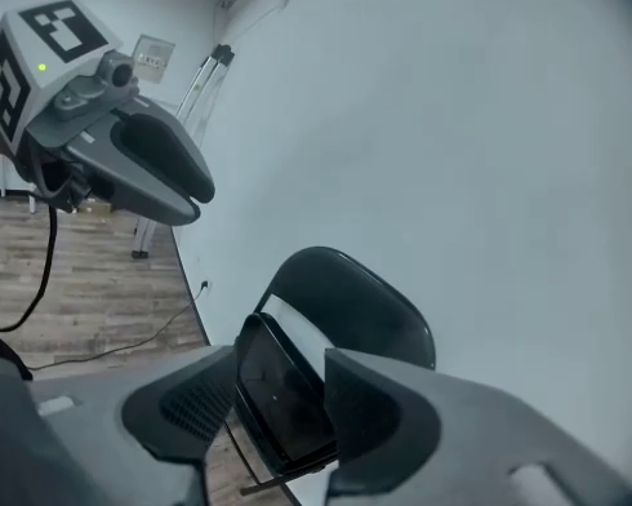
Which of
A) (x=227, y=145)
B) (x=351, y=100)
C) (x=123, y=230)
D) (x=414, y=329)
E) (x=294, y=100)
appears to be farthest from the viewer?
(x=123, y=230)

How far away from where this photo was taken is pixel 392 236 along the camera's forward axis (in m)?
0.361

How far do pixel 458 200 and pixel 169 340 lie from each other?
144.6cm

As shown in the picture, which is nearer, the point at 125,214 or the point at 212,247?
the point at 212,247

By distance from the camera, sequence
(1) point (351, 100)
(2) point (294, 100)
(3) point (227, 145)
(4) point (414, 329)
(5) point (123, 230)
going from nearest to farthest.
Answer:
1. (4) point (414, 329)
2. (1) point (351, 100)
3. (2) point (294, 100)
4. (3) point (227, 145)
5. (5) point (123, 230)

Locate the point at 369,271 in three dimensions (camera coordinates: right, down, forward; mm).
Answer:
(107, 37, 390)

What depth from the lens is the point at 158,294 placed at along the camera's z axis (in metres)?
1.168

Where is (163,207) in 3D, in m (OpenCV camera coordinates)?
(-0.089, -0.028, 0.091)

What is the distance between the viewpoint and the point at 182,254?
1.487 metres

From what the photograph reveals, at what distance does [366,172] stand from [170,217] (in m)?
0.382

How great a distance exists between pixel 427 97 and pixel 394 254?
12.17 inches

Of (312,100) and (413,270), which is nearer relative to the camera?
(413,270)

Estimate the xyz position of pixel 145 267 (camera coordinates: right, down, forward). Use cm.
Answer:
(-148.4, 13.8, 130.6)

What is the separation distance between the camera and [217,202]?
95.9cm

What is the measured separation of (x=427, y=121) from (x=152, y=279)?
6.164 feet

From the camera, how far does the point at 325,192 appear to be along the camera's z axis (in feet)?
1.546

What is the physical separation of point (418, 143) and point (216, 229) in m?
0.967

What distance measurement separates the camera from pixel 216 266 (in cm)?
92.9

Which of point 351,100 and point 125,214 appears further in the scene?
point 125,214

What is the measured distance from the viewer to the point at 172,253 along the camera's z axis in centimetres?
165.7

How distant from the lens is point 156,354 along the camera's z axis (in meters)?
0.817

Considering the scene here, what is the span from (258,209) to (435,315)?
2.029ft

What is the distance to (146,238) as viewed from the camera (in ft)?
4.380
